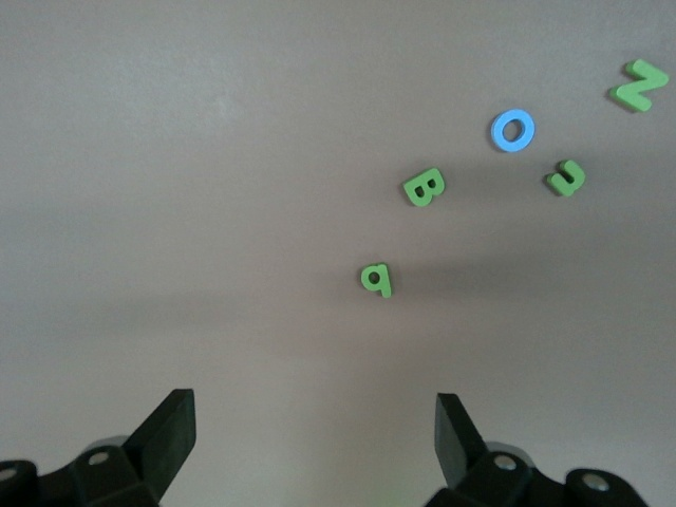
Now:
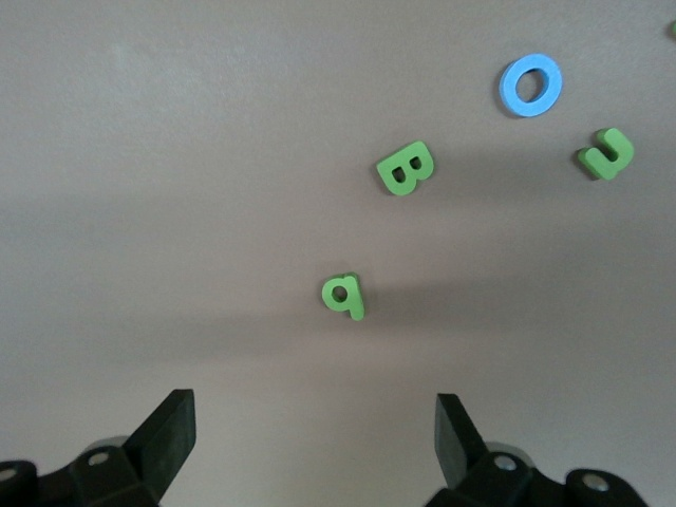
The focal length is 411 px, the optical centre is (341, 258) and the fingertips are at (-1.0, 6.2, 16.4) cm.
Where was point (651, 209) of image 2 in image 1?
[599, 217]
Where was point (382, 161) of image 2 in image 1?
[408, 181]
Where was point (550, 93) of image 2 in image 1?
[526, 135]
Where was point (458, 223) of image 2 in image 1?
[462, 226]
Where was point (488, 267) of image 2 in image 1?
[484, 259]
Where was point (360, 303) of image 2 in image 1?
[389, 285]
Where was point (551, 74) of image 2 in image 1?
[527, 123]
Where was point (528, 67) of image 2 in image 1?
[511, 117]
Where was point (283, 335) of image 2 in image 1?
[329, 309]
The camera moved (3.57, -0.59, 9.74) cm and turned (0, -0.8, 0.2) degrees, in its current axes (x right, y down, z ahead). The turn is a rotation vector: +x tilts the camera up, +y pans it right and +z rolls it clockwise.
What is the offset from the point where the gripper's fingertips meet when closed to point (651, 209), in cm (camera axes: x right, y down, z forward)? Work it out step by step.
Same point in image 1: (599, 217)
Lens distortion: small
Without the rotation = (599, 217) rotated by (0, 0.8, -0.2) degrees = (607, 216)
Shift in x = 607 - 651 = -44 px
Pixels from centre = 607 - 341 = 266 px
Depth = (focal length × move right - pixels from centre × move ahead) / shift = (411 × 3.57 - 266 × 9.74) / (-44) = (1467.27 - 2590.84) / (-44) = -1123.57 / (-44) = 25.5 cm
Right of the camera ≈ 19.5 cm
Down from the camera ≈ -3.0 cm
From the fingertips = (right, down, depth) - fingertips = (19.5, -3.0, 25.5) - (-1.0, 6.2, 16.4) = (20.5, -9.2, 9.1) cm
Between the fingers? no
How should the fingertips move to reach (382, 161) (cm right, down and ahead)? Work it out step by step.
Same point in image 1: (408, 181)
Lens distortion: small
Without the rotation = (408, 181) rotated by (0, 0.8, -0.2) degrees = (414, 181)
Shift in x = 414 - 382 = 32 px
Pixels from centre = 414 - 341 = 73 px
Depth = (focal length × move right - pixels from centre × move ahead) / shift = (411 × 3.57 - 73 × 9.74) / 32 = (1467.27 - 711.02) / 32 = 756.25 / 32 = 23.6 cm
Right of the camera = (x - centre x) × depth / focal length = (382 - 341) × 23.6 / 411 = 2.4 cm
Down from the camera = (y - centre y) × depth / focal length = (161 - 258) × 23.6 / 411 = -5.6 cm
From the fingertips = (right, down, depth) - fingertips = (2.4, -5.6, 23.6) - (-1.0, 6.2, 16.4) = (3.4, -11.8, 7.2) cm
Between the fingers? no
